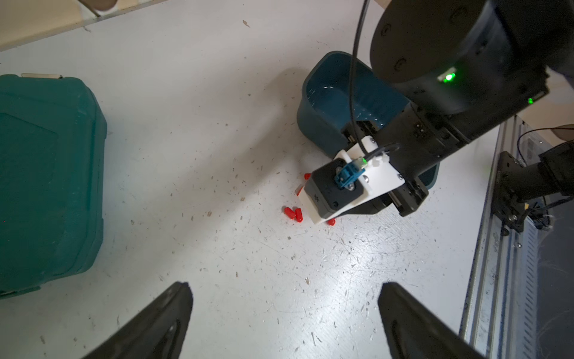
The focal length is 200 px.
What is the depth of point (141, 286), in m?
0.209
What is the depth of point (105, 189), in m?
0.230
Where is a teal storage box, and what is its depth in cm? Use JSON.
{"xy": [52, 121], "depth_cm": 19.1}
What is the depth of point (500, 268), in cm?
36.2
